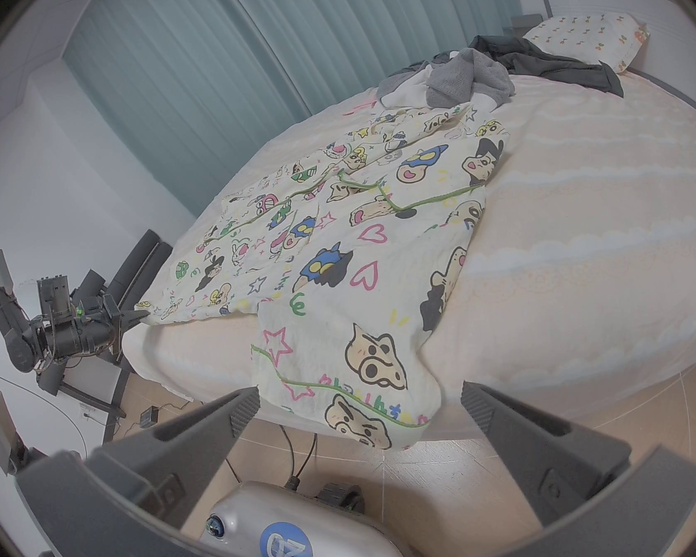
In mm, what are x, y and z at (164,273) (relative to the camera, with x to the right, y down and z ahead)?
(-578, -18, 554)

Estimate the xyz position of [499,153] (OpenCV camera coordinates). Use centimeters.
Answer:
(13.6, -11.4, 15.2)

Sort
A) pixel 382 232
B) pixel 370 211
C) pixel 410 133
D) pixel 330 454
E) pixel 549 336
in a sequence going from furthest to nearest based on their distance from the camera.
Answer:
pixel 330 454 → pixel 410 133 → pixel 370 211 → pixel 382 232 → pixel 549 336

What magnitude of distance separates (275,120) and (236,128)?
0.34m

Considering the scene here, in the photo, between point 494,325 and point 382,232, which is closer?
point 494,325

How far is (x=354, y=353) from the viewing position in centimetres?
13.2

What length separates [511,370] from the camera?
0.09 metres

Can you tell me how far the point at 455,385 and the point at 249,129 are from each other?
77.44 inches

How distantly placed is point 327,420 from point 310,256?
0.14 m

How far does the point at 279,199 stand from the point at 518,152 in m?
0.35

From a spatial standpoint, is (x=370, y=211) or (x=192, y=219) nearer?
(x=370, y=211)

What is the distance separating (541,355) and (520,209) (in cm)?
10.6

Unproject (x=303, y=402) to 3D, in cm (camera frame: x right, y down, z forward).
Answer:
(-3.3, 9.0, 14.1)

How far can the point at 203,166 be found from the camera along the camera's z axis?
1622 millimetres

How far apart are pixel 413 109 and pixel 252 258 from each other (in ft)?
1.50

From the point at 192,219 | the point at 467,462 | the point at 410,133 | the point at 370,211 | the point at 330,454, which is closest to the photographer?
the point at 370,211

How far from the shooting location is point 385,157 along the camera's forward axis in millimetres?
273

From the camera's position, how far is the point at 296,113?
130.7cm

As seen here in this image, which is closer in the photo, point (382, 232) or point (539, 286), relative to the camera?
point (539, 286)

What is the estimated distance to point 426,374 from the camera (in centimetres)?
10.9

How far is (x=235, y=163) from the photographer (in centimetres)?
162.4

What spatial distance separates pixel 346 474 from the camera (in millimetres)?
415

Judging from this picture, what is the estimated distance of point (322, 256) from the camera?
189 millimetres
